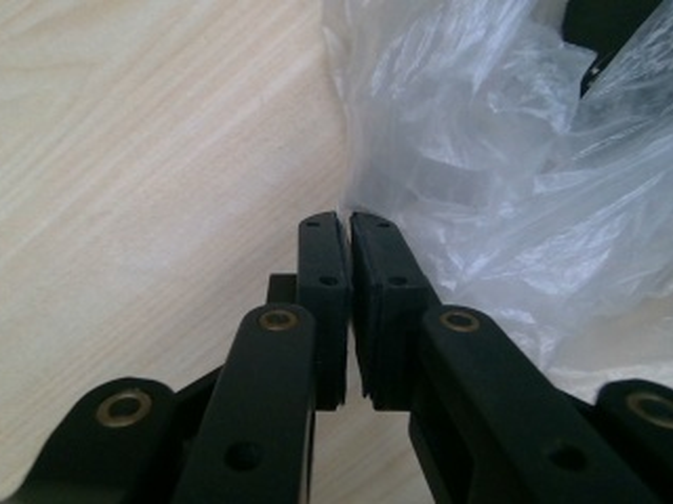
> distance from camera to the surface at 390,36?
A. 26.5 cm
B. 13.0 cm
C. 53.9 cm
B.
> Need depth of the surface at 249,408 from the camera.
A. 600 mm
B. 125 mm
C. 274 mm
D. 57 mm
D.
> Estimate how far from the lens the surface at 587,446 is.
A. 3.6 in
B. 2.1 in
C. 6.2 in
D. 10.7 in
B.
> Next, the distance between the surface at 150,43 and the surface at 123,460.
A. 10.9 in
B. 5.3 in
B.
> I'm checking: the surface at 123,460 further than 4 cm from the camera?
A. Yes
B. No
A.
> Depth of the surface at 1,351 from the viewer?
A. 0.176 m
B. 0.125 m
B.
